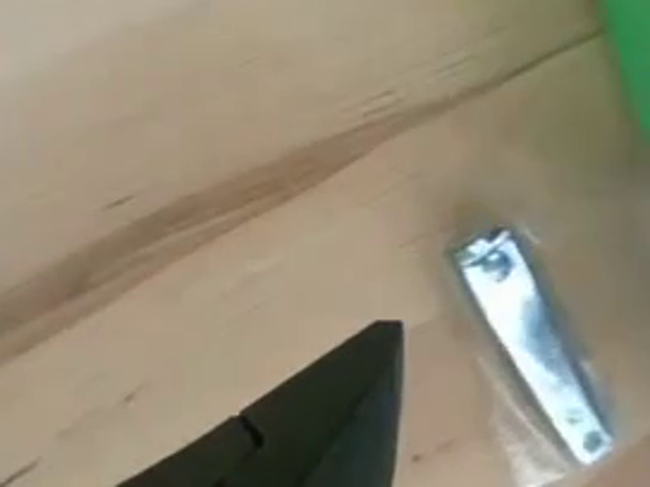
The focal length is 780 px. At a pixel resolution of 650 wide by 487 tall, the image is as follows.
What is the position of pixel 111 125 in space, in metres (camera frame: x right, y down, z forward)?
(-0.043, -0.025, 0.171)

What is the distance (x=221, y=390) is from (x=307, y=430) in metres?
0.120

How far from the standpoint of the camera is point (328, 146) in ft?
0.591

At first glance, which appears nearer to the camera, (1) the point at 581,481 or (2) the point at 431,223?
(2) the point at 431,223

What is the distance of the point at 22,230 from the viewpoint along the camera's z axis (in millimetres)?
174

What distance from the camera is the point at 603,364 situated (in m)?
0.209

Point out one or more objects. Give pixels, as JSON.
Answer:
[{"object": "clear packet", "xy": [531, 378]}]

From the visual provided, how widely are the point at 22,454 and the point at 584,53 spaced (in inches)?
6.29

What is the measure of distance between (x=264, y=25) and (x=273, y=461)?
0.122 m

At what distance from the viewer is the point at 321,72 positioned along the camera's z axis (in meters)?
0.176

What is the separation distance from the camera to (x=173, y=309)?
0.183 metres

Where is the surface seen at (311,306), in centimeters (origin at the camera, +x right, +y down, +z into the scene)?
(-0.2, 1.5, 18.9)

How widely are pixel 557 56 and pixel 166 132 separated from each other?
0.307 ft

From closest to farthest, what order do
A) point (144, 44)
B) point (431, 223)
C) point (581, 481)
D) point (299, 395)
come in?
point (299, 395) → point (144, 44) → point (431, 223) → point (581, 481)

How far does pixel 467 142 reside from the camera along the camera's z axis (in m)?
0.186

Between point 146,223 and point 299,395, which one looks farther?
point 146,223

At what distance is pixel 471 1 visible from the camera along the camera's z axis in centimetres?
17.7

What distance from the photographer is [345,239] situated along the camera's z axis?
0.186m
